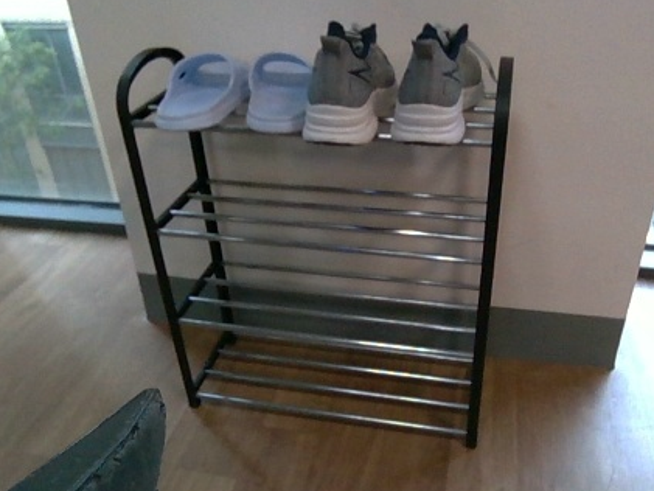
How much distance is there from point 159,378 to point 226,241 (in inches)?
11.15

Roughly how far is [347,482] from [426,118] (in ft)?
1.82

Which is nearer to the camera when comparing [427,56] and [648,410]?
[427,56]

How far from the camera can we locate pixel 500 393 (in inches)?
42.49

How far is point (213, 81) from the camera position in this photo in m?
0.88

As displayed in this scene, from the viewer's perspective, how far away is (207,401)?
1117mm

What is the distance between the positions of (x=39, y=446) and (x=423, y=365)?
26.66 inches

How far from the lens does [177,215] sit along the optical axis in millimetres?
1097

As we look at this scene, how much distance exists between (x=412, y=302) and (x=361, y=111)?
43.8cm

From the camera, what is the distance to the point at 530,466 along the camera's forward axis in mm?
938

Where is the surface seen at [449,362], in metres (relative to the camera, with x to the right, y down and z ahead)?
(0.235, 0.224, 1.161)

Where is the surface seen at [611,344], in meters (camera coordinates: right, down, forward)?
(0.527, 0.183, 1.102)

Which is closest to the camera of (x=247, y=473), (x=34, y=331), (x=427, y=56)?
(x=427, y=56)

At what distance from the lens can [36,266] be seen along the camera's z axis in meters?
1.55

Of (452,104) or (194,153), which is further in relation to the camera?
(194,153)

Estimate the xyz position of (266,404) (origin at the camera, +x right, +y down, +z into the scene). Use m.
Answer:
(-0.105, 0.280, 1.084)

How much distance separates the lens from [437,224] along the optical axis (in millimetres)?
1062

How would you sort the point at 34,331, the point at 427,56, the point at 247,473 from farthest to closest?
the point at 34,331, the point at 247,473, the point at 427,56

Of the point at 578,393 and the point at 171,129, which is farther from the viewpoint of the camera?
the point at 578,393

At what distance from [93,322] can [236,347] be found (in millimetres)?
339

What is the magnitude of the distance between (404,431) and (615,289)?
0.45 metres

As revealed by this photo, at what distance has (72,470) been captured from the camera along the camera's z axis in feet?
0.26

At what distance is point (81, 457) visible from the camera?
81 millimetres
